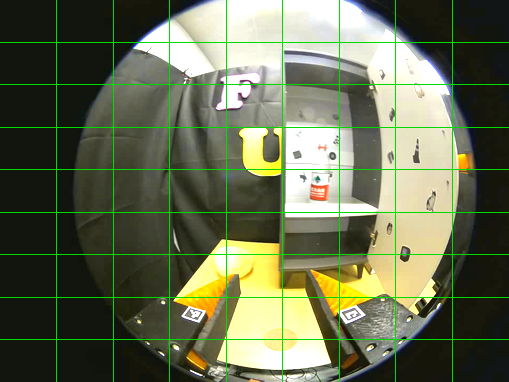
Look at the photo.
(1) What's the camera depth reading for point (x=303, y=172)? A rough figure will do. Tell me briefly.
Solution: About 712 mm.
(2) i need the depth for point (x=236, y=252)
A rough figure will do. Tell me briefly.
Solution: Depth: 627 mm.
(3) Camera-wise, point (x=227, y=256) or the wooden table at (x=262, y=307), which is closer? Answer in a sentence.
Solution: It looks like the wooden table at (x=262, y=307) is nearer.
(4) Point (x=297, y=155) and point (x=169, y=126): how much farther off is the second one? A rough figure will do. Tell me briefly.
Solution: Estimated 331 mm.
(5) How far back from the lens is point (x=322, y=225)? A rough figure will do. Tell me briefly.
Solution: 723 mm, roughly.
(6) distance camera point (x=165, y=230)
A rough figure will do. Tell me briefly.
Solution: Somewhere near 1045 mm.
